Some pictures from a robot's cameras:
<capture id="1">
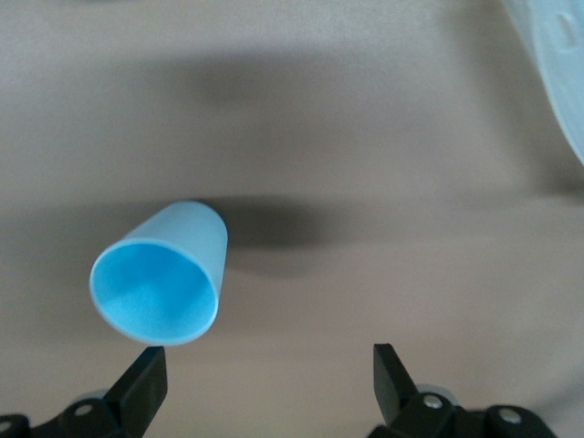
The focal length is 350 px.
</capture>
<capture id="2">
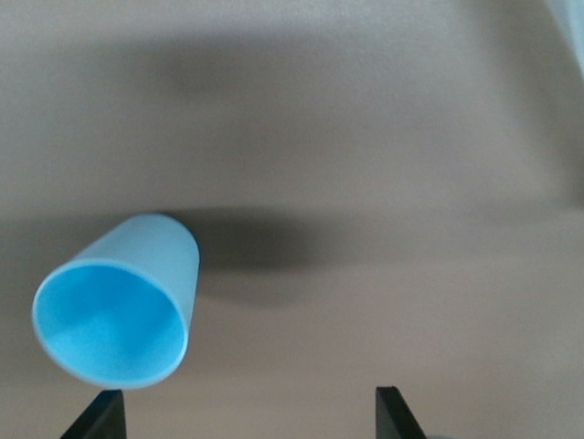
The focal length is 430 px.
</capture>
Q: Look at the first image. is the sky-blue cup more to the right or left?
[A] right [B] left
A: B
